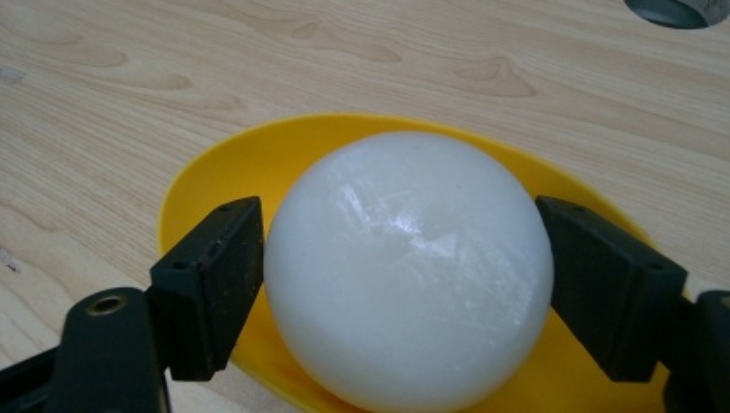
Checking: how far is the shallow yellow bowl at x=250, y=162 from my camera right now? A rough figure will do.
approx. 11 centimetres
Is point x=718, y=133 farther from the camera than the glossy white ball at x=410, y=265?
yes
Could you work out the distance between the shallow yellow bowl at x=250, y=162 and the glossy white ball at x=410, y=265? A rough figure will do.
approx. 7 centimetres
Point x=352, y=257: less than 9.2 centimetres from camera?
yes
